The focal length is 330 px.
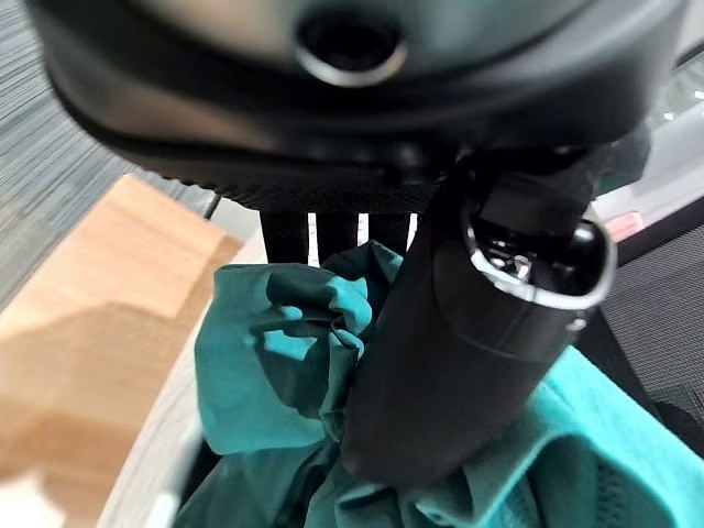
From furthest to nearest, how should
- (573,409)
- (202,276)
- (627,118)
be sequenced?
1. (202,276)
2. (573,409)
3. (627,118)

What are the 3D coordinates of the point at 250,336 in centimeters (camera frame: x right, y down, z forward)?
(-3.2, 1.6, 9.0)

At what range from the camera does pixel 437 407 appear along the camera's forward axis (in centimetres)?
6.7

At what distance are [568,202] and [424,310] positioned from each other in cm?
3.1

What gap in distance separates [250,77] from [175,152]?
2.1cm

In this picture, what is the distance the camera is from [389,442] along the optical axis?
0.075m

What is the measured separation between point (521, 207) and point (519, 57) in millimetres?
23

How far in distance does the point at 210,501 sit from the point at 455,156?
0.120 meters

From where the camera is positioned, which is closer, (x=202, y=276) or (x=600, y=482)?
(x=600, y=482)

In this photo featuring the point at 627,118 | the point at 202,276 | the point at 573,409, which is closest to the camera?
the point at 627,118

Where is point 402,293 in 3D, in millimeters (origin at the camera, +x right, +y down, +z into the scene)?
(7, 3, 66)

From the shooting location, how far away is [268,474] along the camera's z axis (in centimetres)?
9.5

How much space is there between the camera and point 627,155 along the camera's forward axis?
0.061 meters

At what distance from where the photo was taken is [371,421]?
7.5 centimetres

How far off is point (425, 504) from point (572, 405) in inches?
1.61

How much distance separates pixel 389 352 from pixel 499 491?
1.47 inches

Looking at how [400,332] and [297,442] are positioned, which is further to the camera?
[297,442]

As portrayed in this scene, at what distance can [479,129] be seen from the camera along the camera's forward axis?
5.0 cm

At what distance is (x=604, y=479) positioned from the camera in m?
0.067

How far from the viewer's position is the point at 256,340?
89mm

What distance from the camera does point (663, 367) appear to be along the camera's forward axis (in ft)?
1.410

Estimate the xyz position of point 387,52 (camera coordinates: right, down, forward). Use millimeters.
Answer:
(3, -29, 43)

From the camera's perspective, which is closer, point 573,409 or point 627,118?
point 627,118
